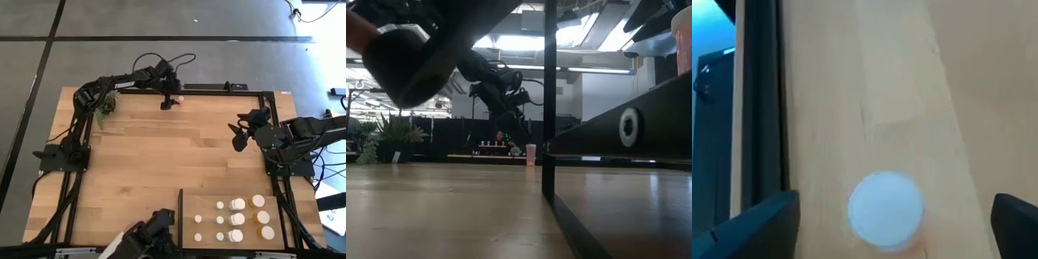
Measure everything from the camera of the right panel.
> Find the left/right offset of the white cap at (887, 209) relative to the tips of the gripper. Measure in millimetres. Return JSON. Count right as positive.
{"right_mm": -3}
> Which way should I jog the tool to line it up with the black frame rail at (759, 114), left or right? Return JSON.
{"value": "left"}
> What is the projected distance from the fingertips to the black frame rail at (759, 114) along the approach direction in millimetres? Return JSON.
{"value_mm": 93}
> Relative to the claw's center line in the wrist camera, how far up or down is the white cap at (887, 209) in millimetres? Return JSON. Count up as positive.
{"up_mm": -4}
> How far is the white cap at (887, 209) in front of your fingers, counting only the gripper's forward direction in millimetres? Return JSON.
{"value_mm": 6}
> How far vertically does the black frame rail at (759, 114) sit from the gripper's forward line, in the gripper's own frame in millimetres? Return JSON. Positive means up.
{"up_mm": 7}
